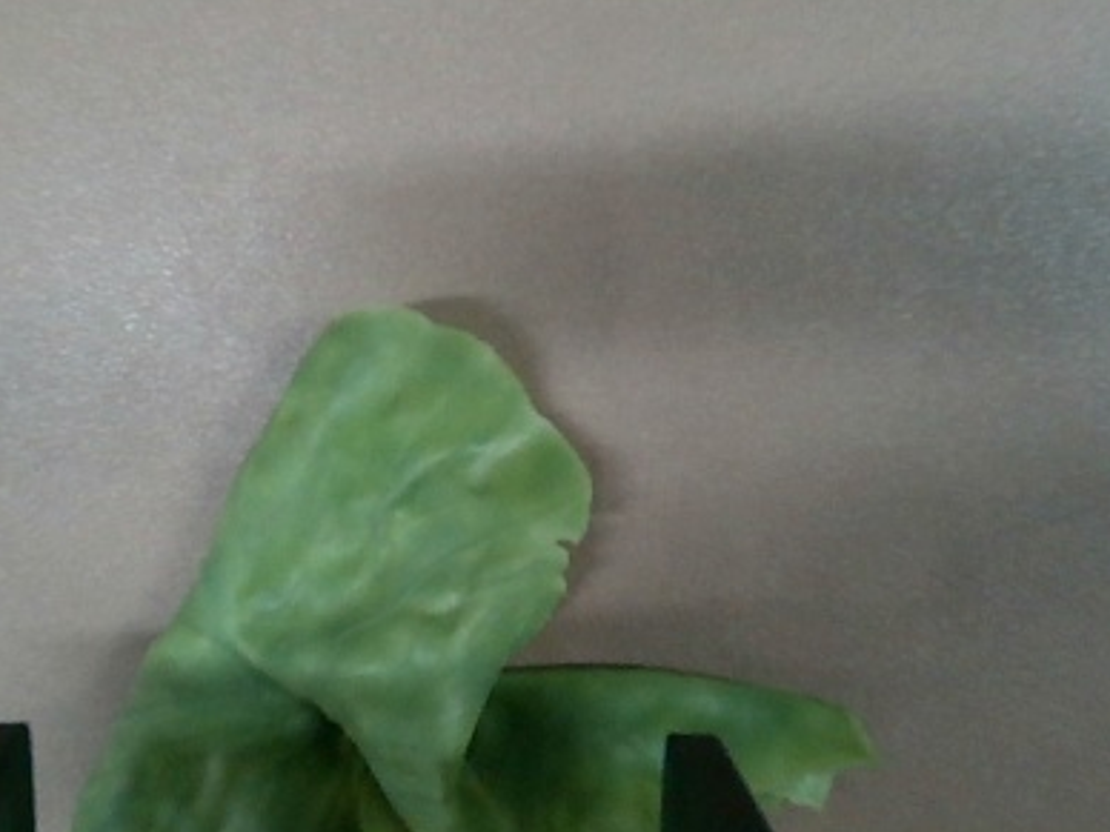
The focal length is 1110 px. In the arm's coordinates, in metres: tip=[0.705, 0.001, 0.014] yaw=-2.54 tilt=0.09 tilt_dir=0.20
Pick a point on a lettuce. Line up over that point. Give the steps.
Lettuce: pixel (381, 641)
Going straight down, the gripper lands at: (354, 773)
Gap right in the image ≈ 0.006 m
Gap up in the image ≈ 0.023 m
Image right, in the arm's axes = (cos(yaw), sin(yaw)) = (cos(-2.54), sin(-2.54)) = (-0.824, -0.566)
Image up, in the arm's axes = (-sin(yaw), cos(yaw)) = (0.566, -0.824)
Move = gap right × image right + gap up × image up = 0.006 × (-0.824, -0.566) + 0.023 × (0.566, -0.824) = (0.008, -0.022) m
Target = tip + move = (0.705, 0.001) + (0.008, -0.022) = (0.713, -0.021) m
Length of the move = √(0.008² + (-0.022)²) = 0.023 m
Lined up already (within 0.02 m)? 0.023 ≥ 0.02, so no
